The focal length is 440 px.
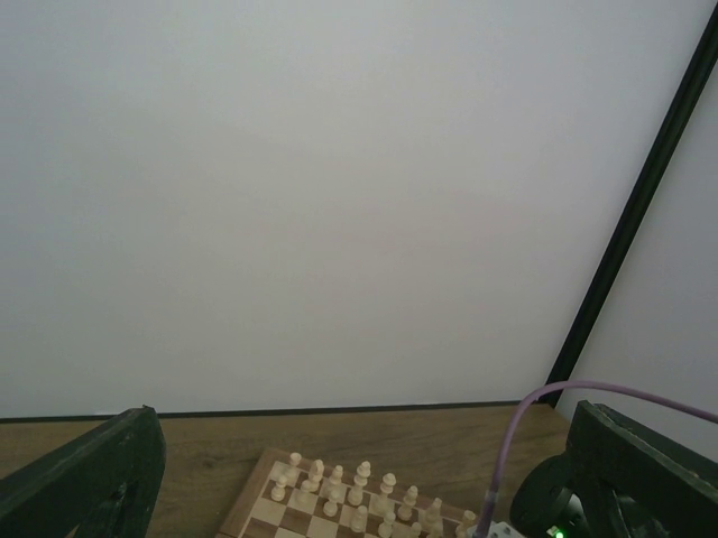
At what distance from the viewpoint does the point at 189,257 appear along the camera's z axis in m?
0.576

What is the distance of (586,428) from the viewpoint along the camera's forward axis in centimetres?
8.8

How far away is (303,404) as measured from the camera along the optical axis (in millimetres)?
744

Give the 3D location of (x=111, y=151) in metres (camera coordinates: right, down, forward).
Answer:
(-0.287, -0.138, 0.496)

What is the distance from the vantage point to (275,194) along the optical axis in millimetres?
592

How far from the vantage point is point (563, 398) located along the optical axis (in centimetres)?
99.8

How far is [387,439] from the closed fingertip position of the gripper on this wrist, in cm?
64.6

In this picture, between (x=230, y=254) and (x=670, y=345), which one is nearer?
(x=230, y=254)

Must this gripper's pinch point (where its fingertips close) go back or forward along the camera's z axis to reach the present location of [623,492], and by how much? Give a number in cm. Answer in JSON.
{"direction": "back", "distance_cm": 1.7}

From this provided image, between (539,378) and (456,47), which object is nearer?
(456,47)

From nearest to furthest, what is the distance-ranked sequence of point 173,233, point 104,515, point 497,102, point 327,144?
point 104,515
point 173,233
point 327,144
point 497,102

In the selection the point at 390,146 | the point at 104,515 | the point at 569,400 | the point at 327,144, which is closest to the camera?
the point at 104,515

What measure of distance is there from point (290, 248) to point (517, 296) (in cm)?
47.8

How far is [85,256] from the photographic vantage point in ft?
1.723

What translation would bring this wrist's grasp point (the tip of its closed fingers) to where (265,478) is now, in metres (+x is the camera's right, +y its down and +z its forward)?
(-0.118, 0.210, 0.426)

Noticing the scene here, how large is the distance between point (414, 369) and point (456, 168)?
37.1cm

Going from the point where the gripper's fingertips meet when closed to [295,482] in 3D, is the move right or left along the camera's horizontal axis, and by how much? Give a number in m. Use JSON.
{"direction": "left", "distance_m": 0.082}

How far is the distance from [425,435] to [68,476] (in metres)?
0.726

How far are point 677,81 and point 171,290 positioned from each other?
96.9 cm

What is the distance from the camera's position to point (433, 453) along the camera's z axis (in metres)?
0.694

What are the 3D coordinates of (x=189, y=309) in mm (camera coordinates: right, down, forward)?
(-240, 51, 602)

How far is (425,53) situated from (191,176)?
0.357m

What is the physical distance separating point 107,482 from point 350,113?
0.577 metres

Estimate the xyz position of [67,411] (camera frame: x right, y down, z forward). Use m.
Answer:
(-0.398, 0.187, 0.584)

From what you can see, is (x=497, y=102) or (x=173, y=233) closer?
(x=173, y=233)

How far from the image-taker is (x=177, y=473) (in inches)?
20.60

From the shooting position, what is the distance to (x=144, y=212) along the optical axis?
0.533 meters
